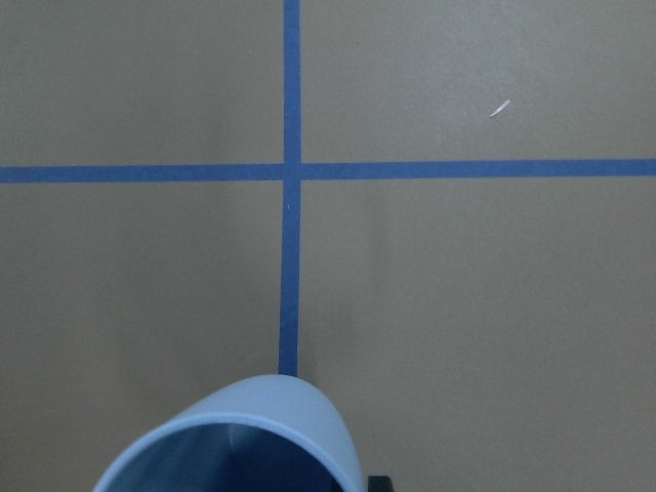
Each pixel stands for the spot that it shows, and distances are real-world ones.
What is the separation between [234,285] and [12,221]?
0.441 ft

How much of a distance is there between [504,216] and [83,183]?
0.239 metres

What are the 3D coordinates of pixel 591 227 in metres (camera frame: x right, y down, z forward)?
(0.143, -0.012, 0.258)

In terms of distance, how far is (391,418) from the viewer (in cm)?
24.6

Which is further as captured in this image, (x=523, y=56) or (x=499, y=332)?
(x=523, y=56)

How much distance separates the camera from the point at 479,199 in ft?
0.865

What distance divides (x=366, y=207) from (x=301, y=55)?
0.101 meters

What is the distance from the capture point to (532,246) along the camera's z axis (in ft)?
0.846

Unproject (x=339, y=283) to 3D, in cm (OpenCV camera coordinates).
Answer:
(0.6, 1.9, 25.9)

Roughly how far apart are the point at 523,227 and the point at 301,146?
131mm

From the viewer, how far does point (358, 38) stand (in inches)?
11.17

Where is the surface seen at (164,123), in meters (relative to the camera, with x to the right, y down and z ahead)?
(-0.096, -0.073, 0.279)

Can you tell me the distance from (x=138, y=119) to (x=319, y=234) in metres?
0.127

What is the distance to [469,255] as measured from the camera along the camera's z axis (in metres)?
0.258

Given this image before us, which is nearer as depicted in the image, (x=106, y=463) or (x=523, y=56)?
(x=106, y=463)

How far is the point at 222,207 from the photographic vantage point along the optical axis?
0.269m

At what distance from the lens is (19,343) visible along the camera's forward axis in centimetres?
26.0

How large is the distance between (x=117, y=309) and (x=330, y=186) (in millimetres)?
136

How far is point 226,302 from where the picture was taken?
25.9 centimetres

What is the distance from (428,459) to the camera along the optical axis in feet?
0.792

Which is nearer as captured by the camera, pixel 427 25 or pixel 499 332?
pixel 499 332
